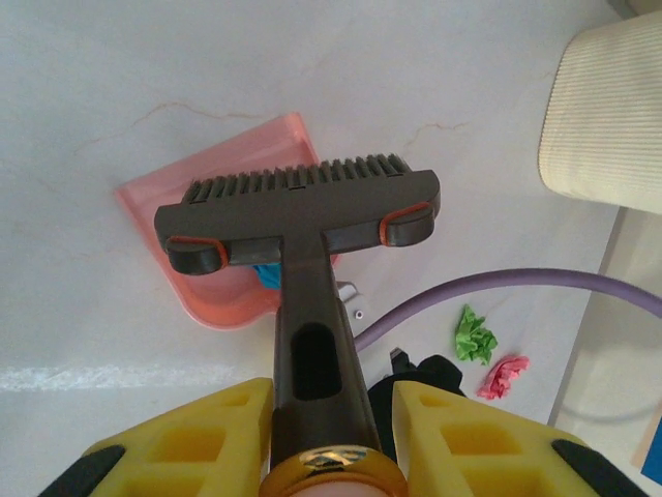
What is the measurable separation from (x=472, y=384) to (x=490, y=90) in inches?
14.55

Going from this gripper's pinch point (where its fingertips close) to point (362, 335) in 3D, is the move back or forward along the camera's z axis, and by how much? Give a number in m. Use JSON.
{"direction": "forward", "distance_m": 0.174}

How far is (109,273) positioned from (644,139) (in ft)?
1.623

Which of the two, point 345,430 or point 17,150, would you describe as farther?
point 17,150

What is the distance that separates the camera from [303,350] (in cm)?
10.1

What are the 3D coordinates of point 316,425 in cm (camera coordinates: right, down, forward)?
(-0.3, 3.4, 7.9)

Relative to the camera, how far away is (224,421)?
72 millimetres

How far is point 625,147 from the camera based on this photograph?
41.6 centimetres

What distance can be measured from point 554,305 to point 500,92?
1.150ft

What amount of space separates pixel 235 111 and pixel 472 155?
0.266 meters

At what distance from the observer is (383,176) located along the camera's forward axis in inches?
8.47

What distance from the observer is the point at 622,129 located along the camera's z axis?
0.418 metres

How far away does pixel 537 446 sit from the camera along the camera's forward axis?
2.50 inches

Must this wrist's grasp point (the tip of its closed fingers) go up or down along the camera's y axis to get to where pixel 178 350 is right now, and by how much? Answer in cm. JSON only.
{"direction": "down", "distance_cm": 4.5}

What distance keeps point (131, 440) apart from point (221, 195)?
16.4 cm

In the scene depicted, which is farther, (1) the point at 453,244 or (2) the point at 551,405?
(2) the point at 551,405

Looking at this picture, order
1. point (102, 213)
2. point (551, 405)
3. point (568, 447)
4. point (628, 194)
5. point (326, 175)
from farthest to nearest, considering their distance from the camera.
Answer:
1. point (551, 405)
2. point (628, 194)
3. point (102, 213)
4. point (326, 175)
5. point (568, 447)

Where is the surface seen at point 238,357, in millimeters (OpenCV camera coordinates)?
(-79, 93, 344)

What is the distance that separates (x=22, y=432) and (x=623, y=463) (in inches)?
32.38

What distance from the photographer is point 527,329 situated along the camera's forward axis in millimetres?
590

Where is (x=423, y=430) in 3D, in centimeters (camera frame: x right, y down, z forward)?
(1.6, 3.1, 7.0)

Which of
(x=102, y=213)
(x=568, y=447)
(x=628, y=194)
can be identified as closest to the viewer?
(x=568, y=447)

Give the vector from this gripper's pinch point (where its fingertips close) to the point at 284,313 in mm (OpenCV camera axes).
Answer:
(-15, -16, 23)

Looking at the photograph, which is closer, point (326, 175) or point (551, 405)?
point (326, 175)

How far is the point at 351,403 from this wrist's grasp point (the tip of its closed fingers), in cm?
1.0

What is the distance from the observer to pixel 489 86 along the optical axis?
43.1 centimetres

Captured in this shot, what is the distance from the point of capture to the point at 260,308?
1.124ft
